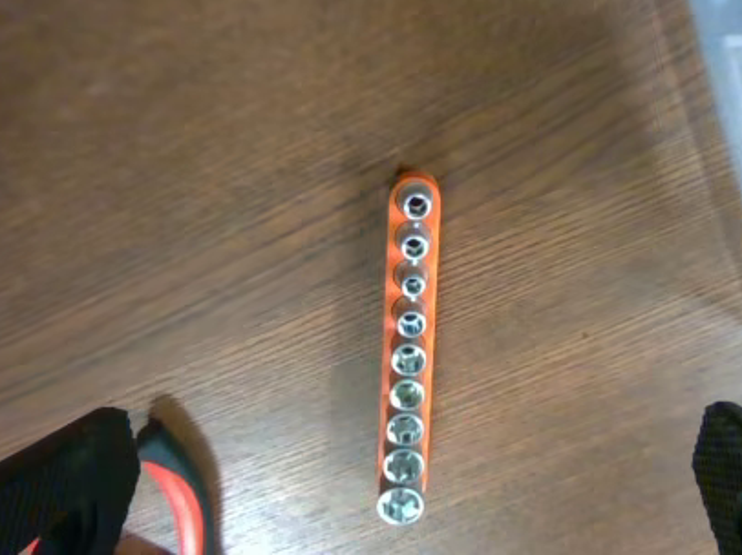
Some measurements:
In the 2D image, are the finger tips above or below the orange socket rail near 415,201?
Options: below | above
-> below
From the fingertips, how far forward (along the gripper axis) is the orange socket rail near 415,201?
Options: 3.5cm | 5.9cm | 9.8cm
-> 9.8cm
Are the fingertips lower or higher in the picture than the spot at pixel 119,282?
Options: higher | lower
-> lower
